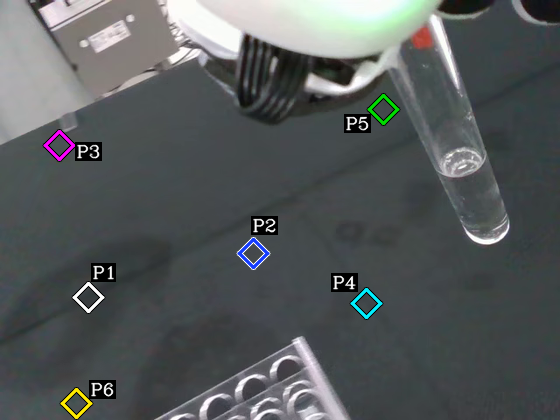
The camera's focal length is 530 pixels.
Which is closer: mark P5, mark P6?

mark P6

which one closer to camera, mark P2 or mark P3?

mark P2

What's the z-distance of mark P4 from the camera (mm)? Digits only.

434

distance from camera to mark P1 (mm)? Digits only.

506

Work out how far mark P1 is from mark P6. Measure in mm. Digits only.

105

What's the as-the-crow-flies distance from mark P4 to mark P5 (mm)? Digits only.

250

